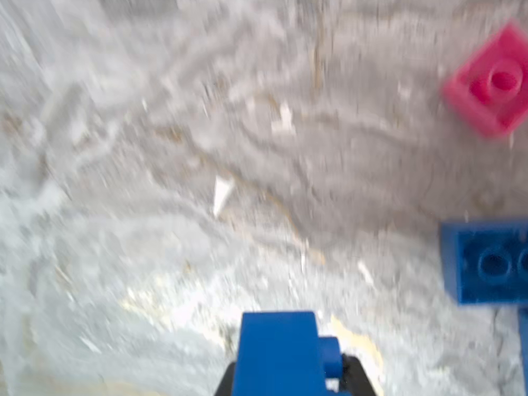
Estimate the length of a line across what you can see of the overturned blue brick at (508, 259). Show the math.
Real span ≈ 3.3 cm
Endpoints: (507, 221), (510, 303)
Span in pixels = sqrt((510 - 507)^2 + (303 - 221)^2) = 82 px
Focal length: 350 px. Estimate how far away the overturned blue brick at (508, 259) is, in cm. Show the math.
Depth = focal length * real span / span in pixels = 350 * 3.3 / 82 = 14.1 cm
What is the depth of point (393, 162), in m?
0.17
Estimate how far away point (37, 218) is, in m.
0.20
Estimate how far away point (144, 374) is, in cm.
19.7
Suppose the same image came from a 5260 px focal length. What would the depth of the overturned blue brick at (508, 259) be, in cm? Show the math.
Depth = focal length * real span / span in pixels = 5260 * 3.3 / 82 = 211.7 cm
